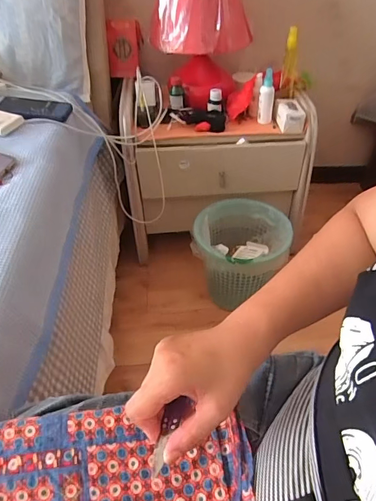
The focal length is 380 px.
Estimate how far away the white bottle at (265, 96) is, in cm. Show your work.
Edge pixels: (270, 67), (264, 125)
True size ~ 15.3 cm
Size in the image = sqrt((270 - 264)**2 + (125 - 67)**2) = 58 px
Distance = focal length * true size / size in the image = 380 * 15.3 / 58 = 100.2 cm
